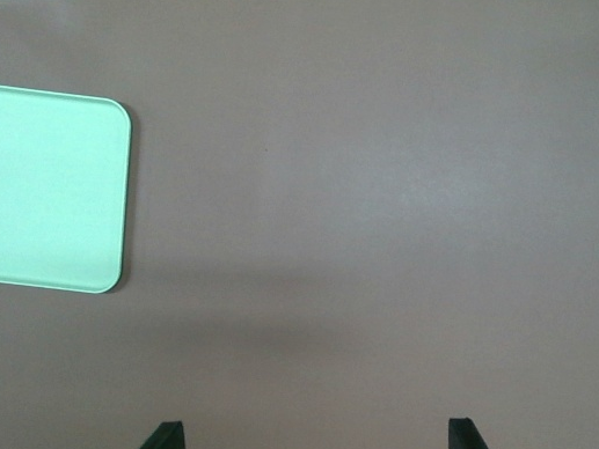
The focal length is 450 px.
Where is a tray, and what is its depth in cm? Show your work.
Position in the image: (51, 151)
Endpoints: (40, 285), (53, 93)
Span in the image = √((53 − 40)² + (285 − 93)²) = 192 px
Real span ≈ 26.8 cm
Distance = focal length × real span / span in the image = 450 × 26.8 / 192 = 62.8 cm
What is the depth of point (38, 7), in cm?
59.6
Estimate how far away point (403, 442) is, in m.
0.655
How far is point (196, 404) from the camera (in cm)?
65.1
